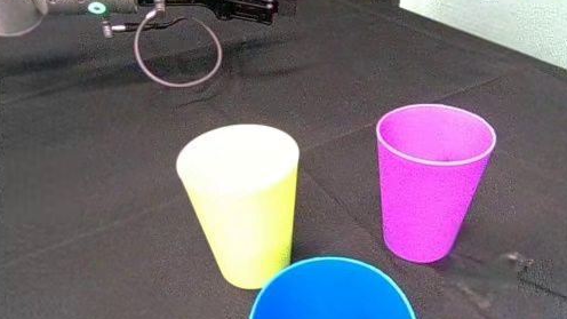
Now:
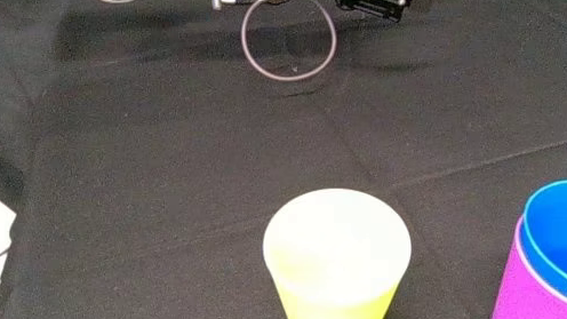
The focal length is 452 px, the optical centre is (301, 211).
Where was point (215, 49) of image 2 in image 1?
[113, 78]
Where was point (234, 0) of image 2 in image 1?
[124, 27]
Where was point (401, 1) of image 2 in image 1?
[269, 6]
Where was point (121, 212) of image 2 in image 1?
[39, 212]
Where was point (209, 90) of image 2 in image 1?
[112, 110]
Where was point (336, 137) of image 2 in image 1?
hidden
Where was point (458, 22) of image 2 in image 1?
[327, 35]
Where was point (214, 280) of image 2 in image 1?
[139, 247]
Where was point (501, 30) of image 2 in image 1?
[362, 37]
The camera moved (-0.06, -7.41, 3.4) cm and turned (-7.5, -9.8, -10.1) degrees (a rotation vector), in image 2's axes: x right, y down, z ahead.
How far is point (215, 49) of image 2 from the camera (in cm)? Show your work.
Match in image 1: (113, 78)
Lens distortion: small
Without the rotation = (113, 78) rotated by (7.5, 9.8, 10.1) degrees = (222, -5)
Parallax in y = -5 - 49 = -54 px
Pixels from centre = -5 - 211 = -216 px
Depth = (focal length · move down - pixels from centre · move ahead) / parallax = (452 · (-7.41) - (-216) · 3.4) / (-54) = (-3349.32 - (-734.4)) / (-54) = -2614.92 / (-54) = 48.4 cm
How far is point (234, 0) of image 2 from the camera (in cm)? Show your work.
Match in image 1: (124, 27)
Lens distortion: small
Without the rotation = (124, 27) rotated by (7.5, 9.8, 10.1) degrees = (240, -58)
Parallax in y = -58 - 0 = -58 px
Pixels from centre = -58 - 211 = -269 px
Depth = (focal length · move down - pixels from centre · move ahead) / parallax = (452 · (-7.41) - (-269) · 3.4) / (-58) = (-3349.32 - (-914.6)) / (-58) = -2434.72 / (-58) = 42.0 cm
